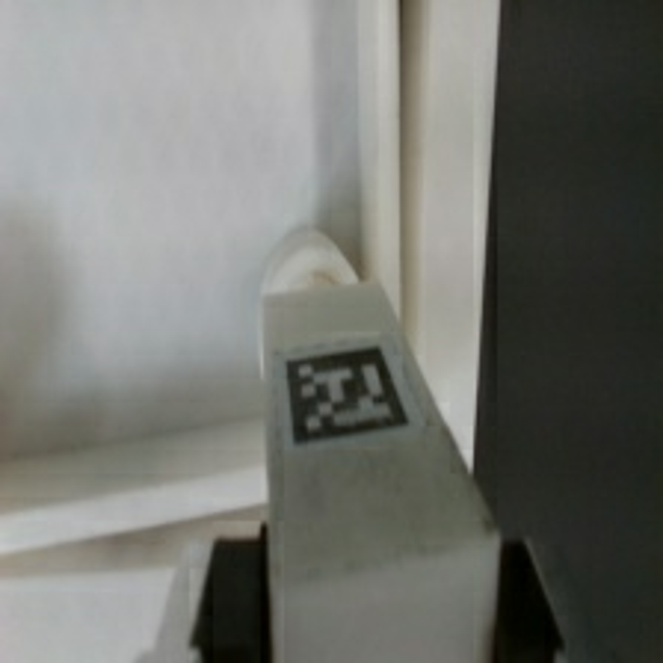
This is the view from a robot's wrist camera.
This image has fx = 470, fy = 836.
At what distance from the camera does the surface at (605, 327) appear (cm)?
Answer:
18.1 cm
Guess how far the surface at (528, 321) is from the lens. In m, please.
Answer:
0.175 m
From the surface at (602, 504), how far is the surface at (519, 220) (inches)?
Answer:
3.0 in
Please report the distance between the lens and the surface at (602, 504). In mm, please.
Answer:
190 mm
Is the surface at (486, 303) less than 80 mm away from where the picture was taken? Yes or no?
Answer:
no
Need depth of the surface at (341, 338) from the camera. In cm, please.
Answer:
9.3 cm
